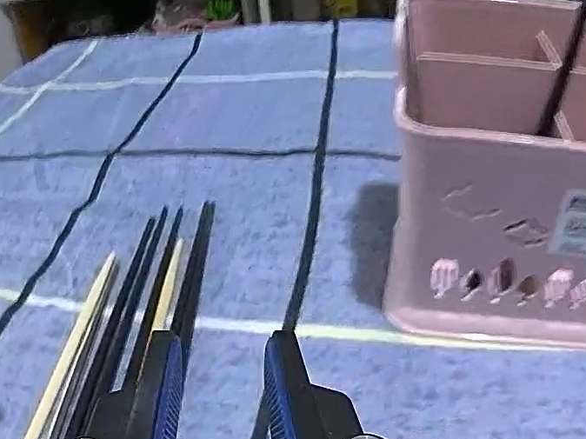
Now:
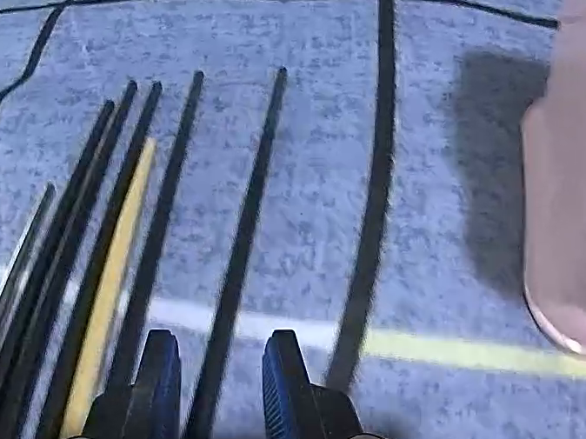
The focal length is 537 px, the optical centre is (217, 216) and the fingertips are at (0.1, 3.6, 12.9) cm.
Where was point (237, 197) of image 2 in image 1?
[230, 266]
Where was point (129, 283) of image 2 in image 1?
[173, 310]
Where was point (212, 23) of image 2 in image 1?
[213, 171]
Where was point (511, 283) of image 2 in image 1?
[376, 301]
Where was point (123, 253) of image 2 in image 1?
[168, 297]
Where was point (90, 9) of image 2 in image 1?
[132, 158]
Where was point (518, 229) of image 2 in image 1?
[383, 277]
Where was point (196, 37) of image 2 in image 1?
[202, 180]
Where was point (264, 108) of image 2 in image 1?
[245, 221]
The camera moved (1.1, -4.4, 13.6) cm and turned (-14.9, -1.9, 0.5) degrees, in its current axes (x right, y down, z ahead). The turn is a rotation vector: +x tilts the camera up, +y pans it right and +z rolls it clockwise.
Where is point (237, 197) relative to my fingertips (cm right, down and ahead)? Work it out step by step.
Match in image 1: (230, 266)
Lens distortion: small
With the camera's turn undone = (230, 266) rotated by (14.9, 1.9, -0.5) degrees = (248, 125)
Shift in y = 125 − 197 = -72 px
Pixels from centre = 125 − 216 = -91 px
Depth = (focal length × move down − pixels from centre × move ahead) / shift = (537 × (-4.4) − (-91) × 13.6) / (-72) = (-2362.8 − (-1237.6)) / (-72) = -1125.2 / (-72) = 15.6 cm
Right of the camera = (x − centre x) × depth / focal length = (237 − 217) × 15.6 / 537 = 0.6 cm
Down from the camera = (y − centre y) × depth / focal length = (197 − 216) × 15.6 / 537 = -0.6 cm
From the fingertips = (right, down, depth) − fingertips = (0.6, -0.6, 15.6) − (0.1, 3.6, 12.9) = (0.5, -4.2, 2.7) cm
If I closed now, would that point be between the fingertips? no
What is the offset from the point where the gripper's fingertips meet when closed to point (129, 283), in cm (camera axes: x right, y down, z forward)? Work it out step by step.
Match in image 1: (173, 310)
Lens distortion: small
With the camera's turn undone = (173, 310) rotated by (14.9, 1.9, -0.5) degrees = (192, 170)
Shift in y = 170 − 283 = -113 px
Pixels from centre = 170 − 216 = -46 px
Depth = (focal length × move down − pixels from centre × move ahead) / shift = (537 × (-4.4) − (-46) × 13.6) / (-113) = (-2362.8 − (-625.6)) / (-113) = -1737.2 / (-113) = 15.4 cm
Right of the camera = (x − centre x) × depth / focal length = (129 − 217) × 15.4 / 537 = -2.5 cm
Down from the camera = (y − centre y) × depth / focal length = (283 − 216) × 15.4 / 537 = 1.9 cm
From the fingertips = (right, down, depth) − fingertips = (-2.5, 1.9, 15.4) − (0.1, 3.6, 12.9) = (-2.6, -1.7, 2.5) cm
If I closed now, would that point be between the fingertips? no
